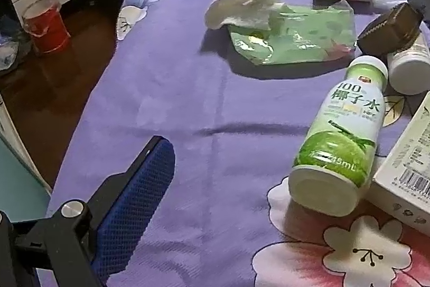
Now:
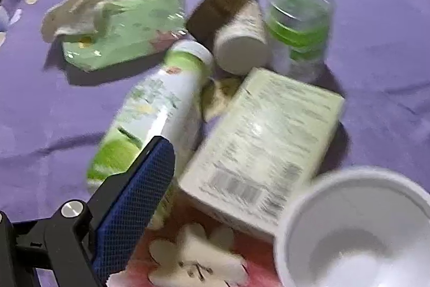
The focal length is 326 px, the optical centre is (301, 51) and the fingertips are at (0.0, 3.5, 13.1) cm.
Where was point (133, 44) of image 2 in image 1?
[308, 48]
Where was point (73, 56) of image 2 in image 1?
[244, 47]
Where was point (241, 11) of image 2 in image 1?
[414, 38]
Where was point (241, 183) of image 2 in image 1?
[427, 182]
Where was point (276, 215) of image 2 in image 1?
out of view
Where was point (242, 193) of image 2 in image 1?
[427, 190]
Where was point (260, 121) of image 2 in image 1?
out of view
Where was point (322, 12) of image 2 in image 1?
out of view
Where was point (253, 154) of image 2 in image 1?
out of view
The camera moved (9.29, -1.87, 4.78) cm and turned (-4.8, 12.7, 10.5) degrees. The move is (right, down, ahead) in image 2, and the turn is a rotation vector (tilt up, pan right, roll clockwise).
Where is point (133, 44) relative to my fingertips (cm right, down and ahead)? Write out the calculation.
In image 1: (308, 48)
Lens distortion: too large to triangulate
Estimated depth: about 28.7 cm
Right of the camera: about -16.4 cm
Down from the camera: about -0.7 cm
From the fingertips = (right, down, depth) - fingertips = (-16.4, -0.7, 28.7) - (0.0, 3.5, 13.1) = (-16.4, -4.2, 15.6) cm
Between the fingers? no
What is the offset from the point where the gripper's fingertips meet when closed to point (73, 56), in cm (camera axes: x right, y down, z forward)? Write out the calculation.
In image 1: (244, 47)
Lens distortion: too large to triangulate
Estimated depth: about 26.4 cm
Right of the camera: about -22.5 cm
Down from the camera: about 0.5 cm
From the fingertips = (right, down, depth) - fingertips = (-22.5, 0.5, 26.4) - (0.0, 3.5, 13.1) = (-22.5, -3.0, 13.3) cm
Between the fingers? no
